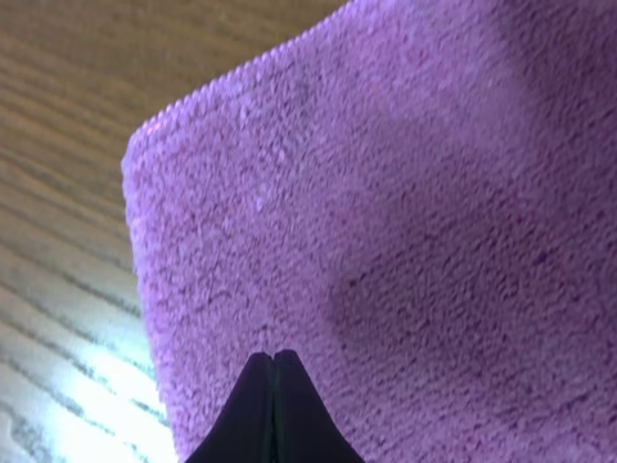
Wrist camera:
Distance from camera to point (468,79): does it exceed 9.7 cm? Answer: yes
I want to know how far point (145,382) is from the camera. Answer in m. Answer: 0.134 m.
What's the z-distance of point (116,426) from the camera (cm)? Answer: Roughly 13.4 cm.
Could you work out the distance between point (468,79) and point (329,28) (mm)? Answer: ~46 mm
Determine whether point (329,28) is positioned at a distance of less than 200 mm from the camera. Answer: yes
